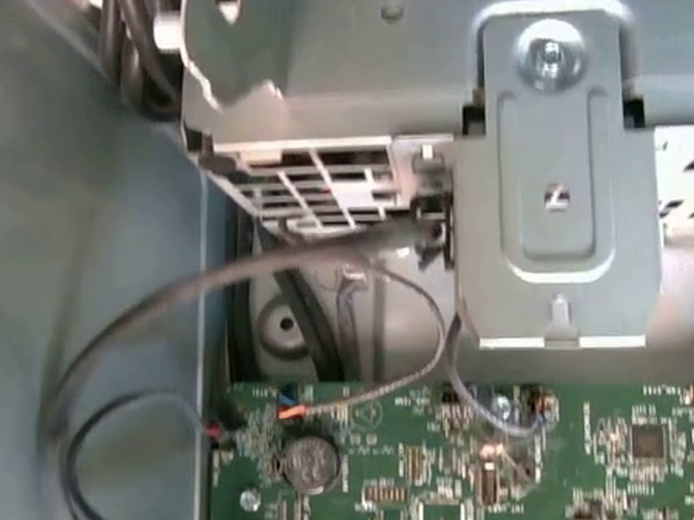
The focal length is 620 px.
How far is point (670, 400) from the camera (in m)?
0.22
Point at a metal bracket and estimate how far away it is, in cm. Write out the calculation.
Position in the image: (555, 195)
Opposite edges: (557, 10), (557, 344)
Apparent size = 344 − 10 = 334 px
Real size ≈ 8.5 cm
Distance = focal length × real size ÷ apparent size = 620 × 8.5 ÷ 334 = 15.8 cm
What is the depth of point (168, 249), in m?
0.21
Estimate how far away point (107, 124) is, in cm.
17.2
